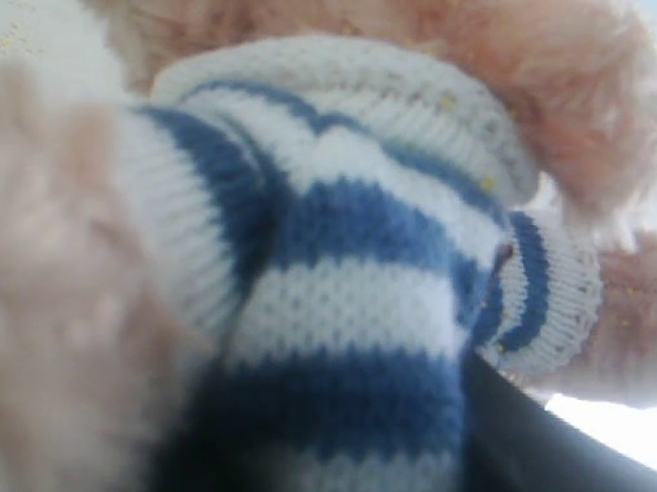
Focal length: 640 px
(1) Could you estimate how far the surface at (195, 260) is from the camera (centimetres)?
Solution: Roughly 7.2 centimetres.
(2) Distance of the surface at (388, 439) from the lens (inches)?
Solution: About 2.8 inches.
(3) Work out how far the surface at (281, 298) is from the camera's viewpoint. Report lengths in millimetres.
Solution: Looks like 72 millimetres.
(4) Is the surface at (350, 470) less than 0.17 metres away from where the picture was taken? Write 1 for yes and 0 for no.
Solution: 1
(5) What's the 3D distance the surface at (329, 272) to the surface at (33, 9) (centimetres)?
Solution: ~33.5 centimetres
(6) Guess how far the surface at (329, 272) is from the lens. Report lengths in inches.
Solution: 2.8 inches, roughly.
